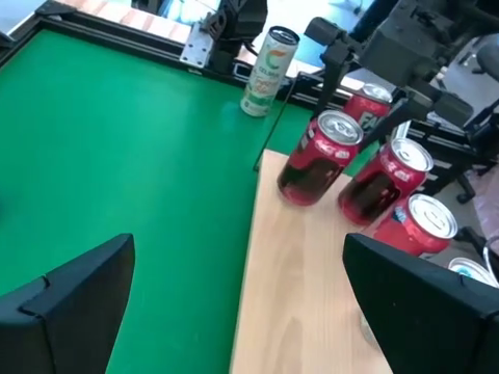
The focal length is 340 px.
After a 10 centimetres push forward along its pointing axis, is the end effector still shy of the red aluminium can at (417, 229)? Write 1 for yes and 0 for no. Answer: 1
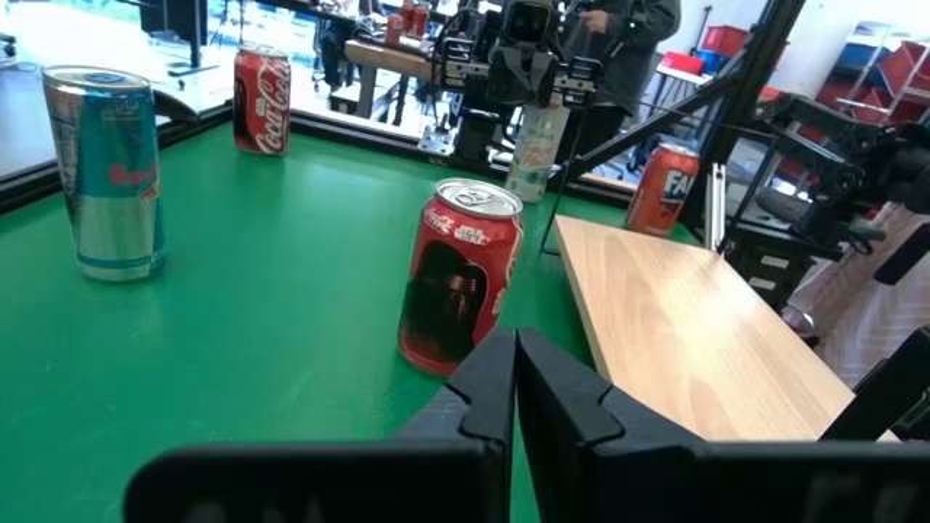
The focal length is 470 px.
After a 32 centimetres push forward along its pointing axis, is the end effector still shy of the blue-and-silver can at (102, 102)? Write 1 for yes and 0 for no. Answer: 0
